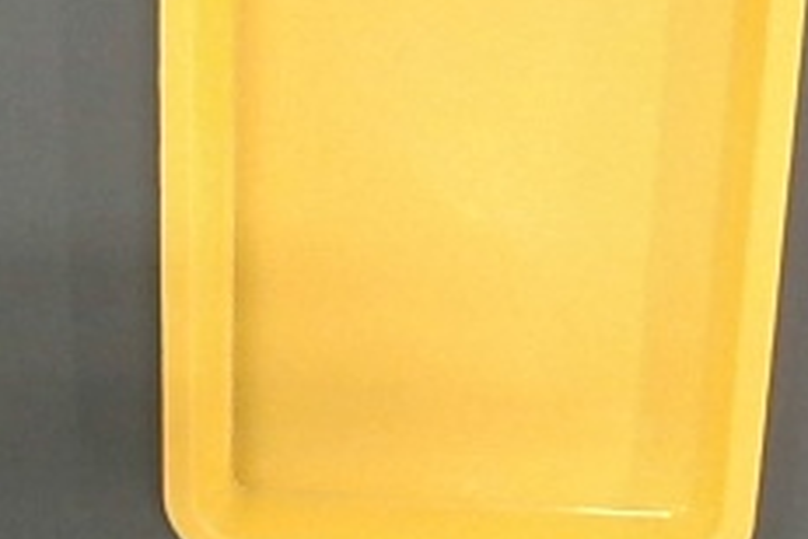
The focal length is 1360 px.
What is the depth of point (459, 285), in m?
0.611
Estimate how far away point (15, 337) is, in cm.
62.2
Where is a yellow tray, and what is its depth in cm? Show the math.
Location: (480, 64)
Edges: (161, 188), (783, 221)
Size in pixels = √((783 - 161)² + (221 - 188)²) = 623 px
Physical size ≈ 26.5 cm
Distance from the camera = focal length × physical size / size in pixels = 1360 × 26.5 / 623 = 57.8 cm
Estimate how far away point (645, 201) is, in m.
0.601
